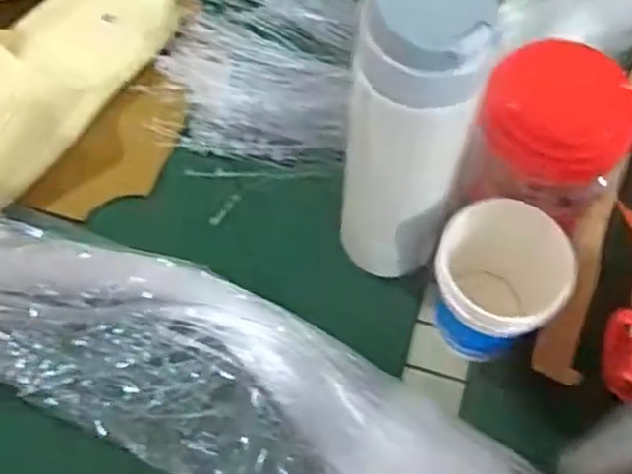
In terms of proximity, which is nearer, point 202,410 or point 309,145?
point 202,410

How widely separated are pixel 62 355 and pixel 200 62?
237 mm

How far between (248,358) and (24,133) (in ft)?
0.717

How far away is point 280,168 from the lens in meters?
0.530

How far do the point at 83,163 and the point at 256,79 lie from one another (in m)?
0.138

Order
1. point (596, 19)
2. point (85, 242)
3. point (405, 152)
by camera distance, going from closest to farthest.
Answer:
point (405, 152)
point (85, 242)
point (596, 19)

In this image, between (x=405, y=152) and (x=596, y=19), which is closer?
(x=405, y=152)

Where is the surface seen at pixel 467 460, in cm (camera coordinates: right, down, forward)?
(8.5, 12.5, 40.8)

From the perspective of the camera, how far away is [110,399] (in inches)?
17.63

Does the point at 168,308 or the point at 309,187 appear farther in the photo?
the point at 309,187

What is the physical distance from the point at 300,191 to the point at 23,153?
0.189m

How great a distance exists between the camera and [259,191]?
52.4 cm

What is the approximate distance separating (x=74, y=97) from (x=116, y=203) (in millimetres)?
79

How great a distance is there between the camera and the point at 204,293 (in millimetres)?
471

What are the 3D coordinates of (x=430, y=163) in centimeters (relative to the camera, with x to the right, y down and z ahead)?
(6.3, -4.0, 39.9)

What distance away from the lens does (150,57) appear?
564 mm

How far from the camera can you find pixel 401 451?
16.29 inches

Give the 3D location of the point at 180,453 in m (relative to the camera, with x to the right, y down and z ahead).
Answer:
(-0.078, 0.127, 0.439)

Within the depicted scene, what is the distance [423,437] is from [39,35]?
1.296 ft

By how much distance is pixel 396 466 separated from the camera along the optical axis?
41.1 cm

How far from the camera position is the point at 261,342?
0.458 m

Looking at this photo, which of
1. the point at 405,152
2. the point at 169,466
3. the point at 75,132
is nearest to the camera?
the point at 405,152

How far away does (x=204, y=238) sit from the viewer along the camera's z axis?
510 mm
